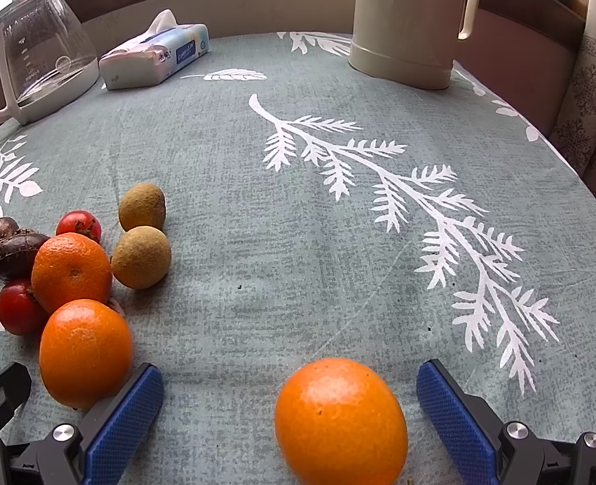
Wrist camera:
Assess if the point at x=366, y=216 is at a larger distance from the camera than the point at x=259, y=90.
no

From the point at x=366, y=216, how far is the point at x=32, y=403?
18.8 centimetres

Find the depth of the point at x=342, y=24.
47.7 centimetres

